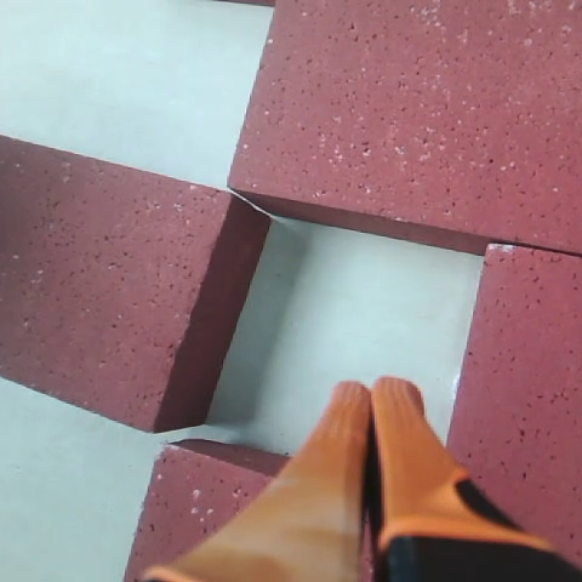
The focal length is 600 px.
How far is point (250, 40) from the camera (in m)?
0.348
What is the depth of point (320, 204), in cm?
27.8
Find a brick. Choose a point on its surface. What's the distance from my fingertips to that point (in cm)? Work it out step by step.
Where the fingertips would meet: at (374, 423), depth ≈ 12.0 cm
Brick: at (124, 266), depth ≈ 30.0 cm
Ahead = object depth − fingertip depth = 30.0 − 12.0 = 18.0 cm
Right of the fingertips ≈ -12.5 cm
Down from the fingertips ≈ -3.1 cm
Distance = √(ahead² + right² + down²) = √(18.0² + (-12.5)² + (-3.1)²) = 22.1 cm
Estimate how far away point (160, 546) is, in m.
0.263
